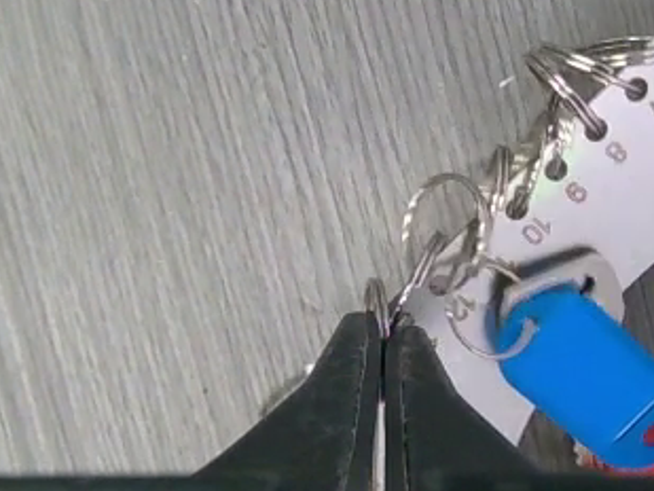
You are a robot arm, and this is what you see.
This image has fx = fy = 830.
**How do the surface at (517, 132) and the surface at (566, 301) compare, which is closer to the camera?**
The surface at (566, 301)

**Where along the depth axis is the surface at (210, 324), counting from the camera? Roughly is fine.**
21cm

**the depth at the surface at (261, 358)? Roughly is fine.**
21cm

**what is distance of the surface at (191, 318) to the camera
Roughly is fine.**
21cm

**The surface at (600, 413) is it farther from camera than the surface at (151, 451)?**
No

